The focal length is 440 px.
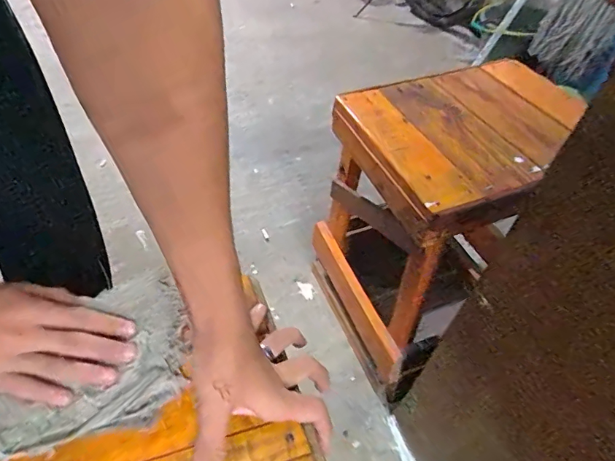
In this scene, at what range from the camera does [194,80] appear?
0.193 meters

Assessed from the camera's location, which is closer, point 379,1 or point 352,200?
point 352,200

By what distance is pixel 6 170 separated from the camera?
49.9cm

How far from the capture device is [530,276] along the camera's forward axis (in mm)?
575

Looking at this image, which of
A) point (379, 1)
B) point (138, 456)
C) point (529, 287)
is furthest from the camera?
point (379, 1)

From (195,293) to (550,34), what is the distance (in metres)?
1.581

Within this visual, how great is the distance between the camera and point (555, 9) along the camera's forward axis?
1388 mm

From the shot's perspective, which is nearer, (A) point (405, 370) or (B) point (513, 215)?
(B) point (513, 215)

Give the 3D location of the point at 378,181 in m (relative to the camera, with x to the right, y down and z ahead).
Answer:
(0.098, -0.067, 0.613)

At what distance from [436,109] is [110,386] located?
567mm

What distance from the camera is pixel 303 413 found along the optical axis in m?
0.343

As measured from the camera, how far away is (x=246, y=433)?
0.342 metres

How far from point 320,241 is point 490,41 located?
1.040m

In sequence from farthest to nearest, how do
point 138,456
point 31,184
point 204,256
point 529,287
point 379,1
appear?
point 379,1 → point 529,287 → point 31,184 → point 138,456 → point 204,256

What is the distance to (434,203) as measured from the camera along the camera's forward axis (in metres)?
0.516

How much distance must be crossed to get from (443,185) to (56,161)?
0.487 metres

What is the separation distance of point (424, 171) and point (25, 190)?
50.5 centimetres

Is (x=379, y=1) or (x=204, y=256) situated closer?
(x=204, y=256)

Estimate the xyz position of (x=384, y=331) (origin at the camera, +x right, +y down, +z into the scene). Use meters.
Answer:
(0.132, 0.174, 0.761)

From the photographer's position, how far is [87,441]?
1.076 ft

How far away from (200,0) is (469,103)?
0.590 m

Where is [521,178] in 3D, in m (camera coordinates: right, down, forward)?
(0.261, -0.064, 0.553)

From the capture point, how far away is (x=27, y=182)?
52.3 cm
